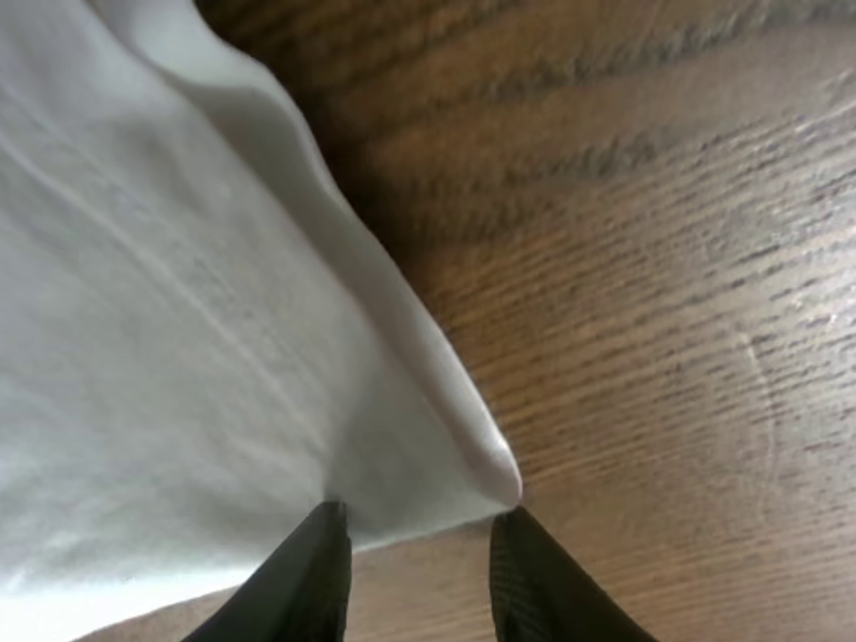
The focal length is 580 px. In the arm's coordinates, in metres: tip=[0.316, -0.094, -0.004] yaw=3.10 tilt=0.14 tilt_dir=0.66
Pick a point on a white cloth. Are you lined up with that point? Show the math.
White cloth: at (155, 366)
Where the gripper would land: (420, 510)
Gap right in the image: about -0.042 m
Gap up in the image: about 0.026 m
Image right, in the arm's axes = (cos(yaw), sin(yaw)) = (cos(3.10), sin(3.10)) = (-0.999, 0.042)
Image up, in the arm's axes = (-sin(yaw), cos(yaw)) = (-0.042, -0.999)
Move = gap right * image right + gap up * image up = -0.042 * (-0.999, 0.042) + 0.026 * (-0.042, -0.999) = (0.041, -0.028) m
Goal = tip + move = (0.316, -0.094) + (0.041, -0.028) = (0.357, -0.122) m
Length of the move = sqrt(0.041^2 + (-0.028)^2) = 0.050 m
Lined up (within 0.02 m)? 0.050 >= 0.02, so no
